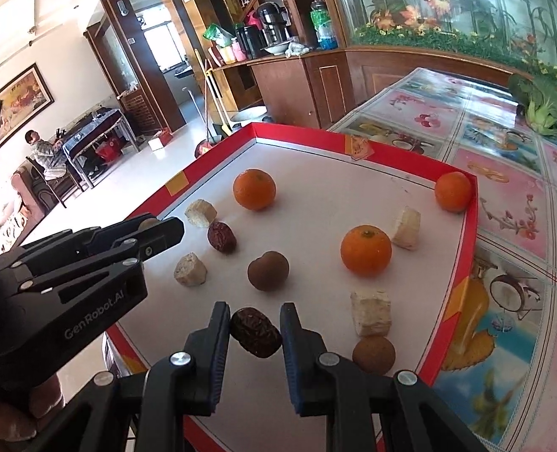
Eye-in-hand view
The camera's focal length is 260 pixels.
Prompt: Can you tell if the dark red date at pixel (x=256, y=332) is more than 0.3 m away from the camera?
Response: No.

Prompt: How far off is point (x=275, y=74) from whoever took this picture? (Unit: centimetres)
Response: The depth is 139 cm.

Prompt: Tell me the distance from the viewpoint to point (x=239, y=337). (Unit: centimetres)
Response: I'd say 11 cm.

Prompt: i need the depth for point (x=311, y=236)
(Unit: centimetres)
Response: I'd say 19 cm.

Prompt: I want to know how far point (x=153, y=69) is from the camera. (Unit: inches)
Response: 107 in, roughly.

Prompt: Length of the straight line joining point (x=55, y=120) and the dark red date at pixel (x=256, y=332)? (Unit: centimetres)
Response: Best guess: 497 cm.

